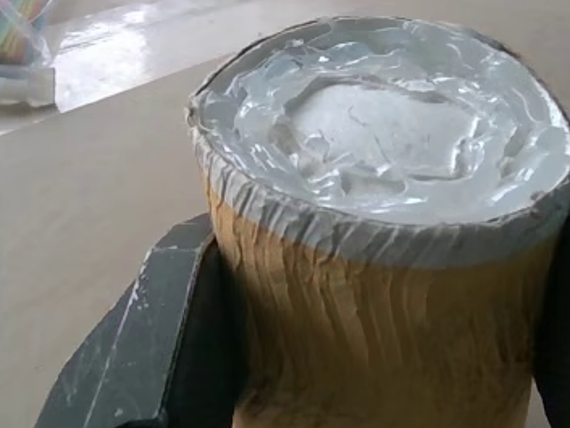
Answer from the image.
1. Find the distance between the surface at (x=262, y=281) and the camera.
Around 7.7 centimetres.
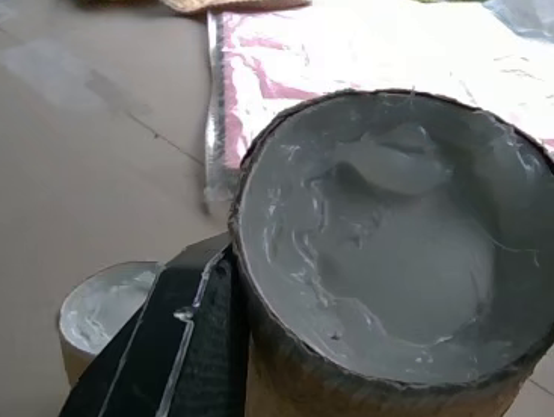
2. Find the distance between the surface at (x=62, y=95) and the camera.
Around 54.0 centimetres.
